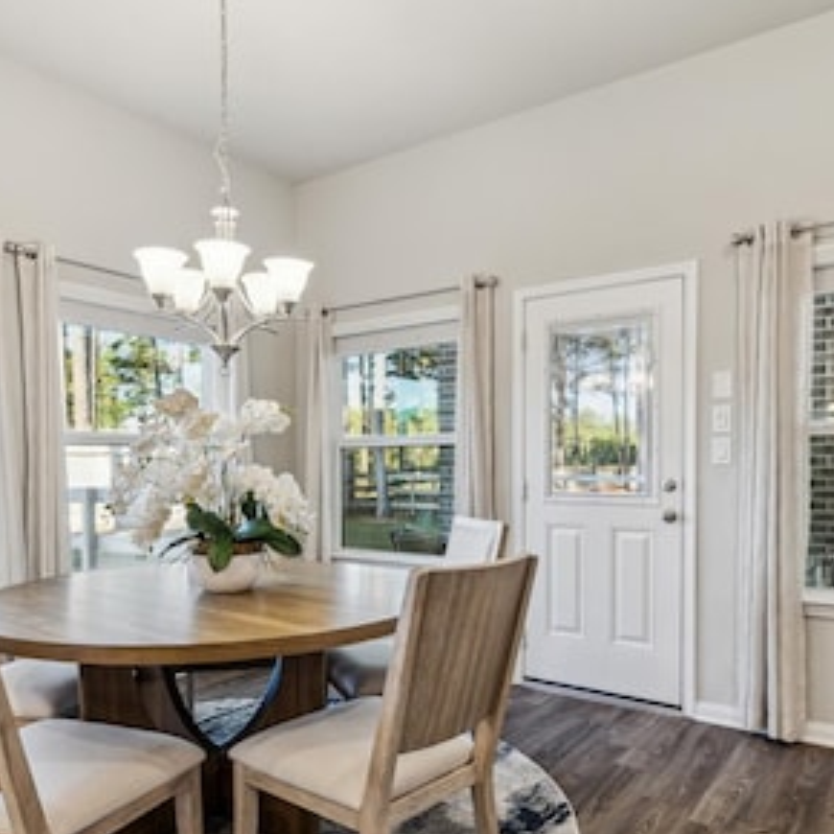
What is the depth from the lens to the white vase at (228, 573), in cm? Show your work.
Edge pixels: (190, 572), (265, 567)
Actual size parallel to the image plane ≈ 22.2 cm
Size in pixels = sqrt((265 - 190)^2 + (572 - 567)^2) = 75 px
Focal length ≈ 750 px
Depth = focal length * actual size / size in pixels = 750 * 22.2 / 75 = 222.0 cm
